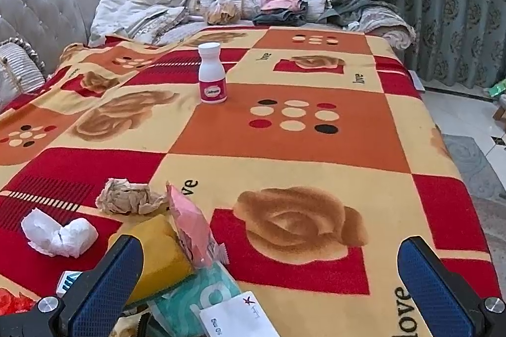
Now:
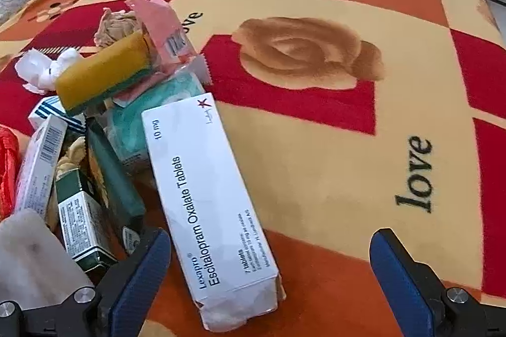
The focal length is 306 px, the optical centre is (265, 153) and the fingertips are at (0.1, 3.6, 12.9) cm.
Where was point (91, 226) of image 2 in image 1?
out of view
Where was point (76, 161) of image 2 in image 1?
out of view
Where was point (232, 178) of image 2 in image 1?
out of view
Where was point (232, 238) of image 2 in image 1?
out of view
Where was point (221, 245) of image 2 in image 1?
out of view
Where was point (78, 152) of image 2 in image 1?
[124, 334]
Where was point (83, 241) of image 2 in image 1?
out of view
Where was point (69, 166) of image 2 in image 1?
out of view
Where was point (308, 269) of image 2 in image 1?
out of view
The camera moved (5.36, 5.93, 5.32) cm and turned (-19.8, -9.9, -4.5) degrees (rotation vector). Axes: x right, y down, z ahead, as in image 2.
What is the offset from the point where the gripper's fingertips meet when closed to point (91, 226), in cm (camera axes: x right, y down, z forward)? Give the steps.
Match in image 1: out of view, so can't triangulate
Depth by eye ≈ 14.8 cm
Right of the camera ≈ -9.8 cm
Down from the camera ≈ 4.1 cm
From the fingertips = (right, down, depth) - fingertips = (-9.8, 4.1, 14.8) - (0.1, 3.6, 12.9) = (-9.9, 0.5, 1.9) cm
Between the fingers? no
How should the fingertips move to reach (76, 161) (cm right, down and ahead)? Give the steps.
Match in image 1: out of view, so can't triangulate
Depth by eye ≈ 18.9 cm
Right of the camera ≈ -13.6 cm
Down from the camera ≈ 0.6 cm
From the fingertips = (right, down, depth) - fingertips = (-13.6, 0.6, 18.9) - (0.1, 3.6, 12.9) = (-13.7, -3.0, 6.0) cm
Between the fingers? no
